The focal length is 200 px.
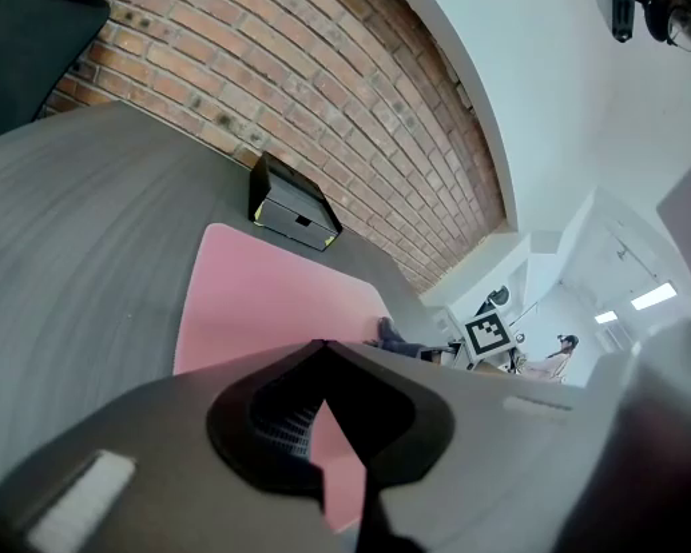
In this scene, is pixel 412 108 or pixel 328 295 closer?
pixel 328 295

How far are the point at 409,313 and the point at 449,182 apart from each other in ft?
1.994

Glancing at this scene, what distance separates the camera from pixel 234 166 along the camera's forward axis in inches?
17.60

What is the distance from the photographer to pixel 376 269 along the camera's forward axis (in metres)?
0.698

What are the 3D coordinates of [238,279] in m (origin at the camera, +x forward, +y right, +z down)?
(0.245, -0.140, 0.007)

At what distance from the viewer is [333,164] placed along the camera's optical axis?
581 mm

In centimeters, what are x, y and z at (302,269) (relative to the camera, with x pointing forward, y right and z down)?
(37.3, -8.0, -1.3)

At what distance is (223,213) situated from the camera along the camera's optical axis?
0.993 feet

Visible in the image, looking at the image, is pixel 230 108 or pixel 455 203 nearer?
pixel 230 108

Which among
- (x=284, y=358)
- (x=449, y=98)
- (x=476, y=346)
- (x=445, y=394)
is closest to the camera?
(x=445, y=394)

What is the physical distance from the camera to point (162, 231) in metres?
0.188

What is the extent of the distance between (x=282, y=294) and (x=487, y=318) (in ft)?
1.005

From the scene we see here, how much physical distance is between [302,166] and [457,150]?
0.640 m

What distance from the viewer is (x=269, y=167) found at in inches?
16.19

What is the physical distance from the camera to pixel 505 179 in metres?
0.763

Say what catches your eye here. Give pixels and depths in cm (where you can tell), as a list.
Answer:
- black box (294, 211): 37.1 cm
- black office chair (19, 43)

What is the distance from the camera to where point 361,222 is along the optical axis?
0.799 meters

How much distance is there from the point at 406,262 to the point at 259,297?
98.4cm
